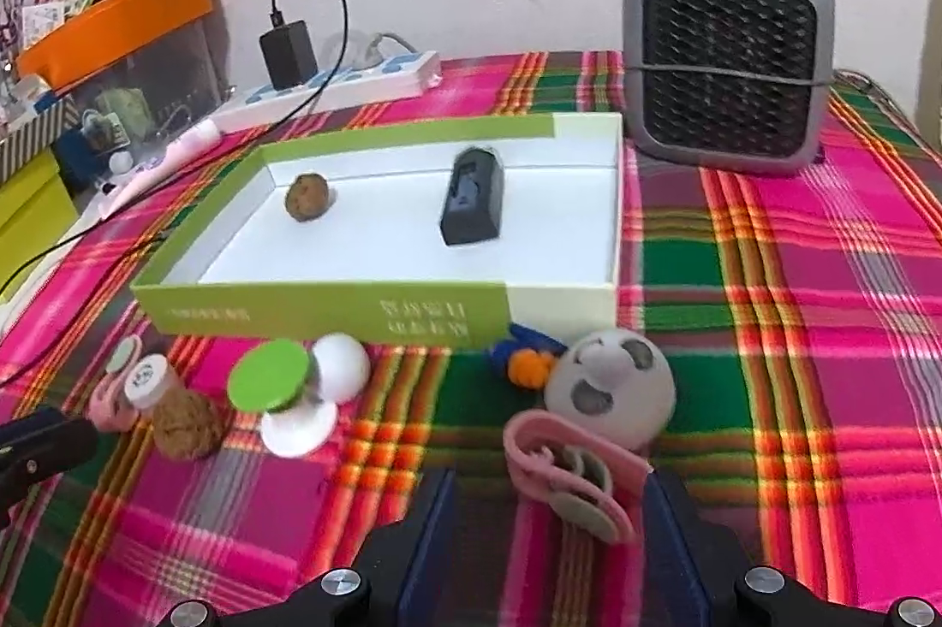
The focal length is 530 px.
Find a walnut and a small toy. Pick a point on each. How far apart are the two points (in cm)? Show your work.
Walnut: pixel (186, 421), depth ≈ 16.3 cm
Small toy: pixel (614, 386), depth ≈ 16.5 cm
Offset across the image ≈ 15.7 cm
Depth offset = 16.5 − 16.3 = 0.2 cm
Distance = √(offset across the image² + depth offset²) = √(15.7² + 0.2²) = 15.7 cm
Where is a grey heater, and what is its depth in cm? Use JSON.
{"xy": [728, 31], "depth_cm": 22.3}
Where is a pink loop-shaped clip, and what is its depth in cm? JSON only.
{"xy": [528, 432], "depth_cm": 15.8}
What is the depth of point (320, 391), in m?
0.18
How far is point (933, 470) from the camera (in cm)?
14.7
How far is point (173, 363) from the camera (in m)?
0.22
